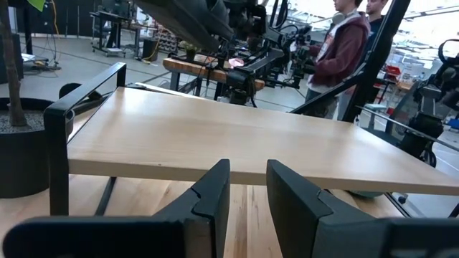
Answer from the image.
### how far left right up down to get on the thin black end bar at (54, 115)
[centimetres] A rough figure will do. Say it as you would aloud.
Left: ten centimetres, up: two centimetres

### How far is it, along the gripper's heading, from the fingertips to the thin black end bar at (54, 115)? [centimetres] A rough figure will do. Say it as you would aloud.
Two centimetres

